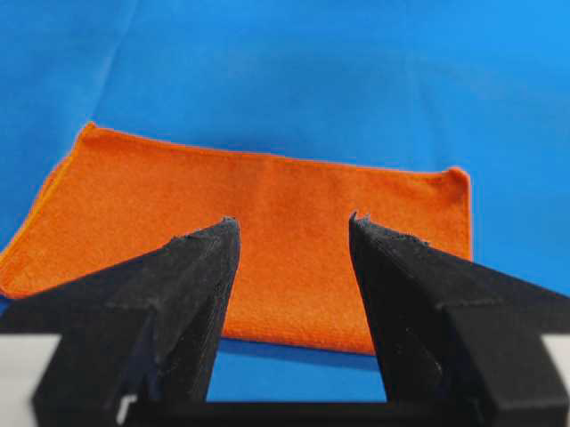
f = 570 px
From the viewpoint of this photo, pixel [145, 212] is 0.394 m away.
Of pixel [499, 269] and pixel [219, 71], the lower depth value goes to pixel [499, 269].
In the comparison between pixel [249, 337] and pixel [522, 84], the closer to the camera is pixel [249, 337].
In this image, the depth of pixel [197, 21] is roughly 0.538 m.
